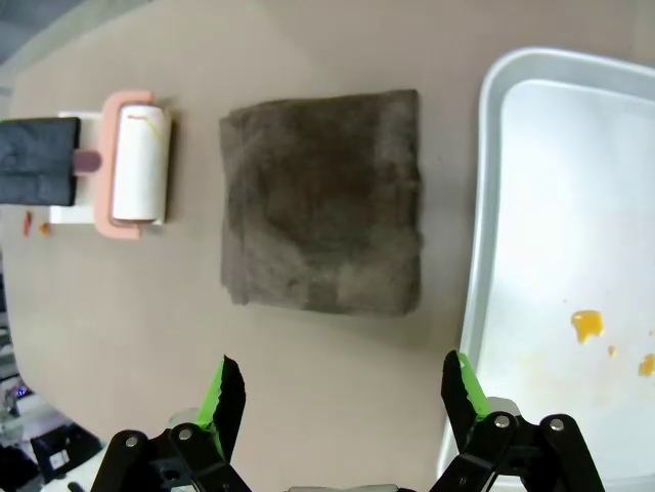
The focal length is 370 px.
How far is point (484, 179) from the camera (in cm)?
22.0
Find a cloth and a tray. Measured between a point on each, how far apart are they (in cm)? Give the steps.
Cloth: pixel (321, 236), depth ≈ 29.6 cm
Tray: pixel (565, 240), depth ≈ 21.8 cm
Gap in the image plane ≈ 16.7 cm
Depth gap = 29.6 - 21.8 = 7.8 cm
Total distance = √(gap in the image plane² + depth gap²) = √(16.7² + 7.8²) = 18.4 cm
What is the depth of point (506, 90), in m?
0.22
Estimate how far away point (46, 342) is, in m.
0.56
